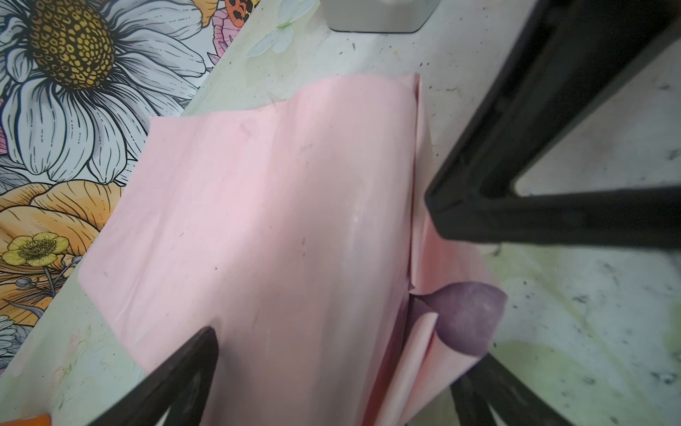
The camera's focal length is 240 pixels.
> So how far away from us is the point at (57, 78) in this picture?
0.310 meters
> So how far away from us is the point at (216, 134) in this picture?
0.175 meters
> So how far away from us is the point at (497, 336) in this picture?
0.114 meters
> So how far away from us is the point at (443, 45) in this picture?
0.189 meters
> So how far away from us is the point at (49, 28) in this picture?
0.290 meters
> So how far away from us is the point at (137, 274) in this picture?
0.144 meters
